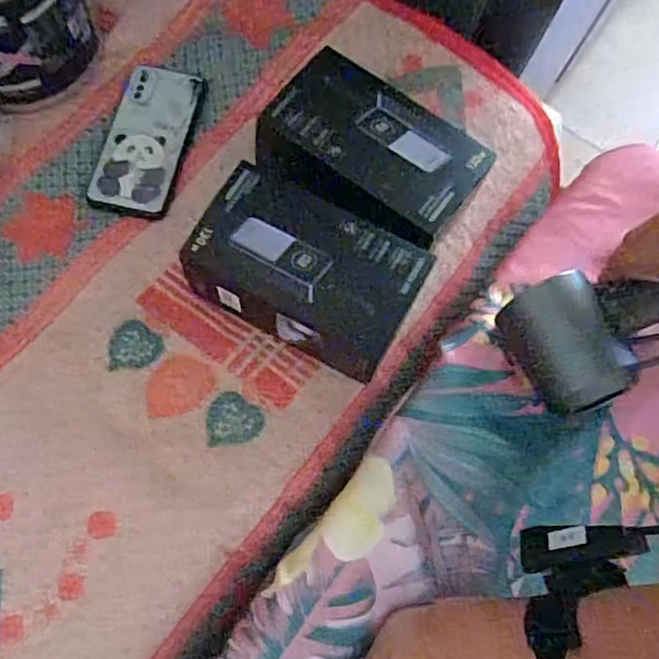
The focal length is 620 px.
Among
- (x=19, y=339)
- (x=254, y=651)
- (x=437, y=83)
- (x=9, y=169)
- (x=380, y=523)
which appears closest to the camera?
(x=254, y=651)

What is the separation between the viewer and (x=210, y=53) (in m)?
0.655

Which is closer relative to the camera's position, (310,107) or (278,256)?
(278,256)

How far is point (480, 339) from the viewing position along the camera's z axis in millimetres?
545

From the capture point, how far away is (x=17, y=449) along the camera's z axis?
1.551ft

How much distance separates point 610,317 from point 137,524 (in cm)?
42.1

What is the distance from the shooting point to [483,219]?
63.8 cm

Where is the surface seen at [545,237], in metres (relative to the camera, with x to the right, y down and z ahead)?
(0.202, -0.084, 0.611)

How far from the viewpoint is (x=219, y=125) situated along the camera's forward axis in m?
0.625

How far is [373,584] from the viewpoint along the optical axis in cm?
45.4

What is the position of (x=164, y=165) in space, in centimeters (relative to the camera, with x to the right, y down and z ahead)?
(-15.8, -15.5, 59.8)

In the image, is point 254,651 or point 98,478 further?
point 98,478

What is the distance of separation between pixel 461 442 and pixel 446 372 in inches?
2.43

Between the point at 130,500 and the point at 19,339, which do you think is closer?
the point at 130,500

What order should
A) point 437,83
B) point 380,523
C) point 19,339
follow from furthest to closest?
1. point 437,83
2. point 19,339
3. point 380,523

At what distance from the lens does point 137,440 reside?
49.1 cm

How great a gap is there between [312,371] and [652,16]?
1553 millimetres

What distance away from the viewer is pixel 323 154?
530mm

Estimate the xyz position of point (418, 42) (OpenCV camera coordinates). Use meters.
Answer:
(0.090, -0.292, 0.678)

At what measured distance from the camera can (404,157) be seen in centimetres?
53.8

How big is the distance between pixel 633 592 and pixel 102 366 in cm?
41.6

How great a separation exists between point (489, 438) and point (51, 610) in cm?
36.1

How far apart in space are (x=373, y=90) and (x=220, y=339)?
0.251 meters
